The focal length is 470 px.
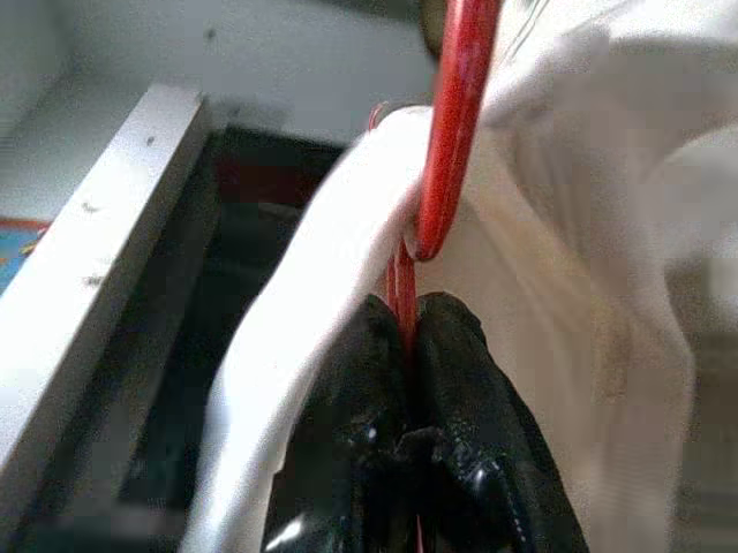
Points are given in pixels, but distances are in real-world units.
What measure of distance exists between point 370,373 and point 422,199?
0.090ft

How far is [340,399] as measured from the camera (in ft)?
0.218

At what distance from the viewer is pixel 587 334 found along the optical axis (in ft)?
0.459

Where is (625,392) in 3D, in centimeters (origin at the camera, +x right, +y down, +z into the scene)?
(7.7, 3.4, 13.8)

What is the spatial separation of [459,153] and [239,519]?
0.206 ft

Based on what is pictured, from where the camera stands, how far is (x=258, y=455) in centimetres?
7.3

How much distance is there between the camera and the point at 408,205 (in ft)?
0.251

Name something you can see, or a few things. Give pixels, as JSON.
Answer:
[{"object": "thin red hanger", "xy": [456, 127]}]

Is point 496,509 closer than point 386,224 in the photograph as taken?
Yes

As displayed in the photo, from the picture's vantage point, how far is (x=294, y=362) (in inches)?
3.01

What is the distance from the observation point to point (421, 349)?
0.244ft

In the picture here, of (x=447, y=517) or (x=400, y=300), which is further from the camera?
(x=400, y=300)

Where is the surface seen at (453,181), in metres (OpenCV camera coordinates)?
(0.012, -0.013, 0.065)

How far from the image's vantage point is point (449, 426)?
6.2 centimetres

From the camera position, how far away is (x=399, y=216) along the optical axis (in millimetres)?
77

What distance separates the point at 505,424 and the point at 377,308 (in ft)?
0.091

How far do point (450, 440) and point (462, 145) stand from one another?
3.8 centimetres

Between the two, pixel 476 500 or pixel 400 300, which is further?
pixel 400 300
